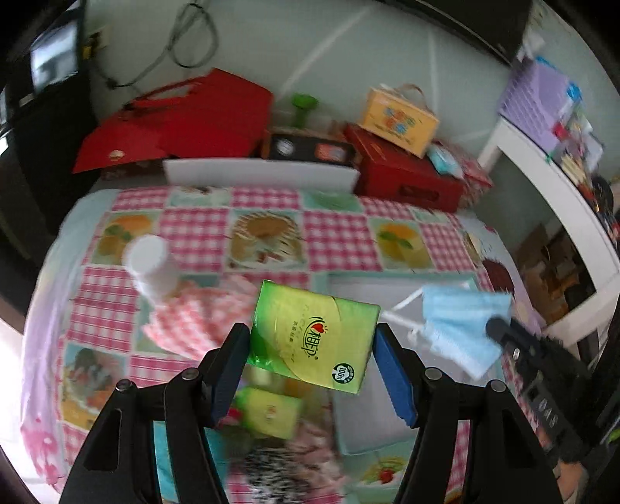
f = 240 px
Operator: I'm about to grab the tissue pack. How wide is it? Give it in mm. No need to be exact. Tell me briefly.
Robot: Maybe 61 millimetres.
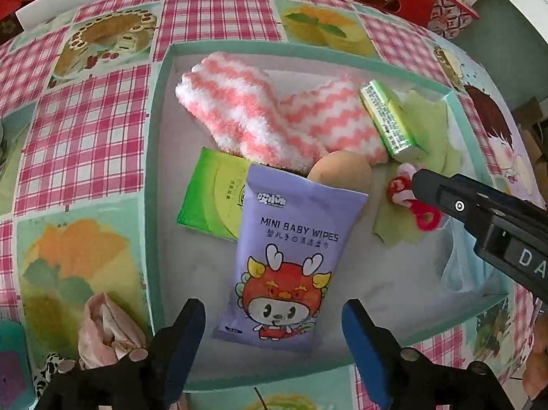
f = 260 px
Operator: I'm about to grab the purple baby wipes pack. How wide is it? Give it in mm. No need to be exact. Tell me briefly.
Robot: Maybe 51 millimetres.
